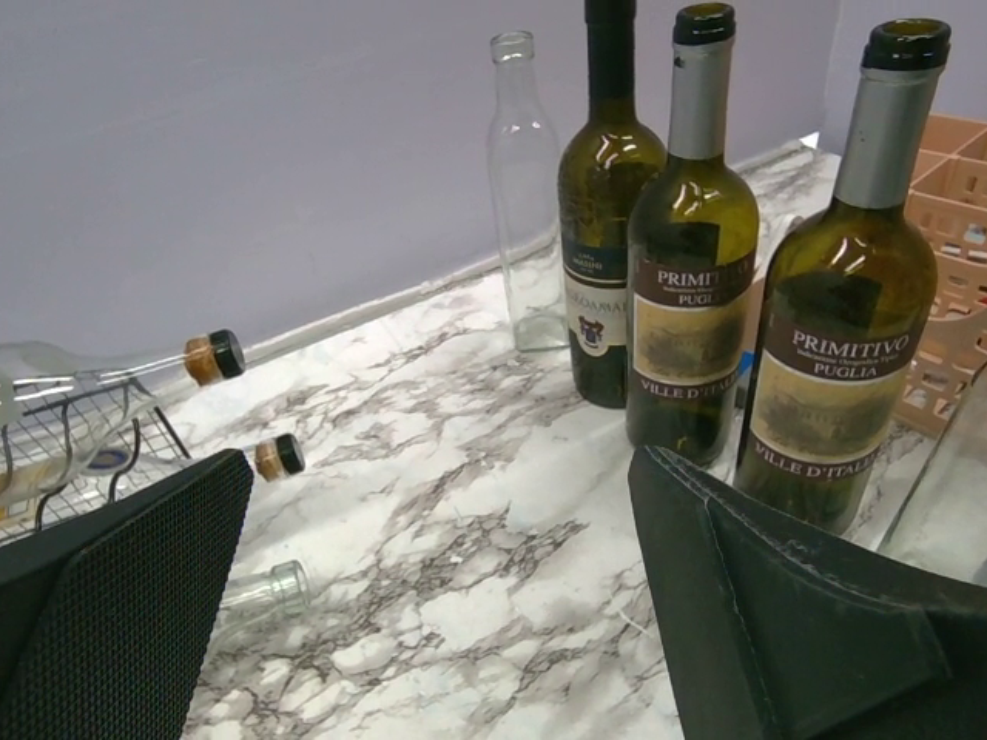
Q1. Drawing a vertical divider line midway between the black cap seen at [907, 47] and the dark green wine bottle seen at [611, 161], which side of it is the black cap seen at [907, 47] on, left or right?
[A] right [B] left
A1. A

Q2. The gripper is over the dark green wine bottle seen at [611, 161] and must go to the black cap seen at [907, 47]. Which way across the image should it move, right or left?
[A] left [B] right
A2. B

